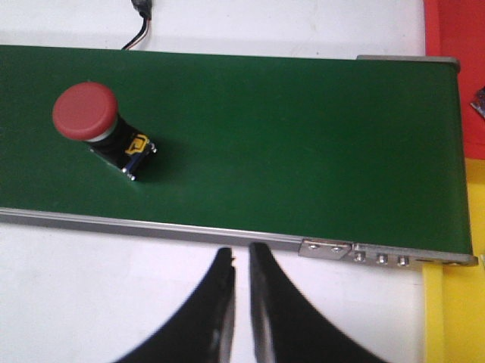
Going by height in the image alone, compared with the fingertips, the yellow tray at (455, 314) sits lower.
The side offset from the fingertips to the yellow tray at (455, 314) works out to 163 mm right.
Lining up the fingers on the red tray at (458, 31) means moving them 215 mm right and 72 mm up.
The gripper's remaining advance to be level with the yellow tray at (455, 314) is 139 mm.
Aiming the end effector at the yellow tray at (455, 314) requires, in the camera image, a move down.
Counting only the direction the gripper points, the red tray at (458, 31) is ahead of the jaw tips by 310 mm.
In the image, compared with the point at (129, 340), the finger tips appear higher.
